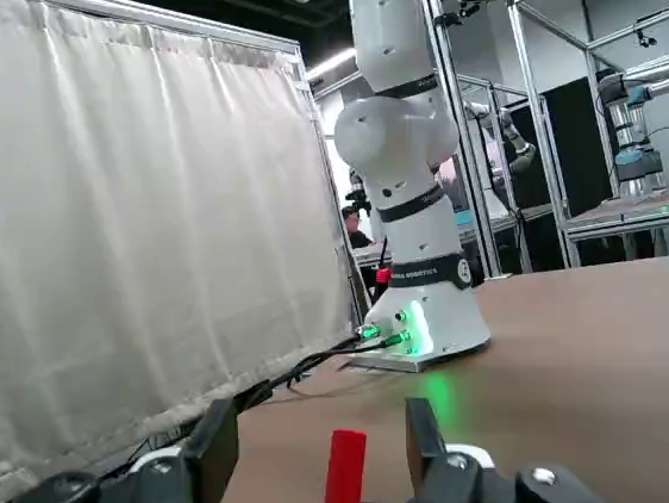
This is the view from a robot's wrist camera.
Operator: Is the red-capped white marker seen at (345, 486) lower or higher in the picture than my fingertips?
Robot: lower
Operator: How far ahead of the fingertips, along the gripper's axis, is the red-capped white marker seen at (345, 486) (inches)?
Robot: 0.6
